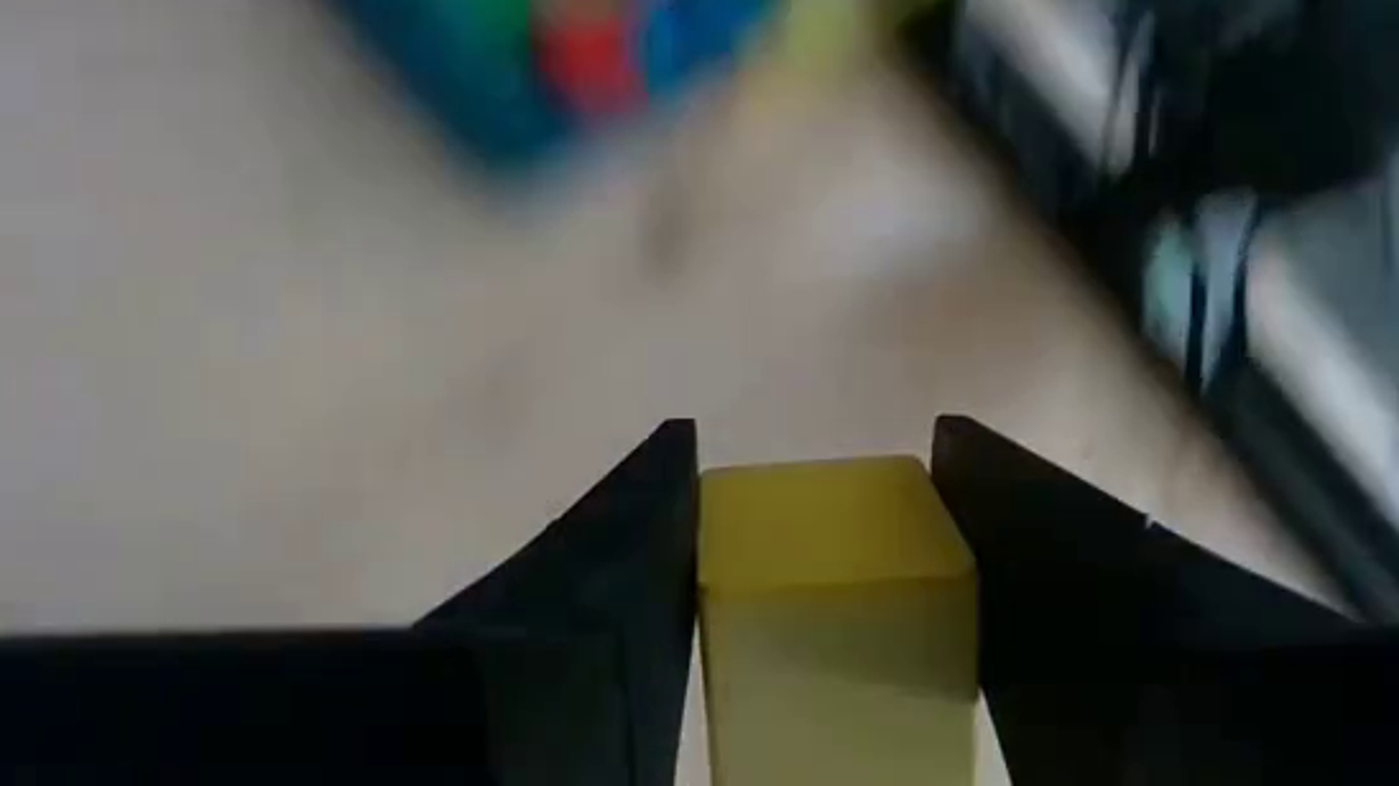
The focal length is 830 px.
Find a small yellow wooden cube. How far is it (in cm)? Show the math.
Location: (836, 588)
Edge pixels: (699, 628), (975, 618)
Apparent size = sqrt((975 - 699)^2 + (628 - 618)^2) = 276 px
True size ≈ 2.9 cm
Depth = focal length * true size / apparent size = 830 * 2.9 / 276 = 8.7 cm
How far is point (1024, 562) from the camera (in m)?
0.076
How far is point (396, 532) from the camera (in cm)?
22.8
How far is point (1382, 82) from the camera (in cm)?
32.4
